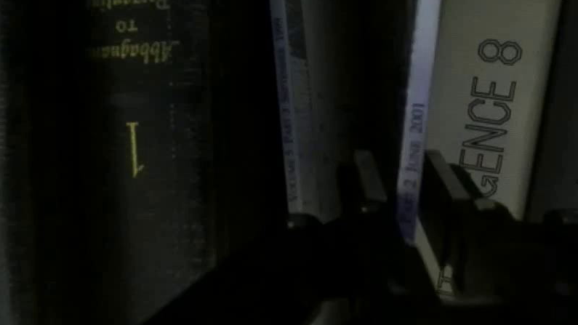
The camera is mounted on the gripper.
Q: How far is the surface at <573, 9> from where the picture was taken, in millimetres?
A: Depth: 168 mm.
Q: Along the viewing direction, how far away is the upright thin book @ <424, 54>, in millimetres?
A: Looks like 124 mm.
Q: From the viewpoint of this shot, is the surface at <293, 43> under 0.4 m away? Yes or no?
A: Yes
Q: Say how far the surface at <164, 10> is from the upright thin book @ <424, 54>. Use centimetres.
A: roughly 7.2 cm
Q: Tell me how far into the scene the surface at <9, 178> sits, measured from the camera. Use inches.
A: Roughly 5.4 in.
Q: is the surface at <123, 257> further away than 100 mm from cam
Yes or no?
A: Yes
